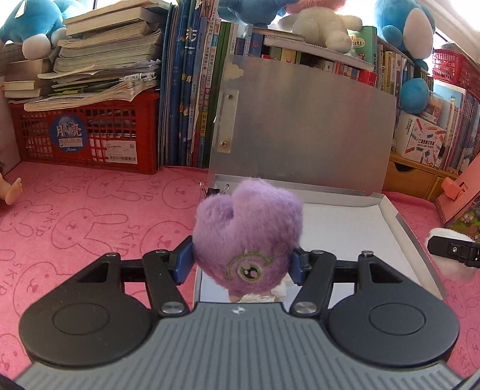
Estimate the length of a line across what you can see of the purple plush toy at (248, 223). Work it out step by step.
True size ≈ 6.6 cm
Endpoints: (223, 287), (265, 182)
Apparent size = sqrt((265 - 223)^2 + (287 - 182)^2) = 113 px
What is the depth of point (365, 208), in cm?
34.6
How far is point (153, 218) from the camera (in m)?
0.27
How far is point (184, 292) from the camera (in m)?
0.19
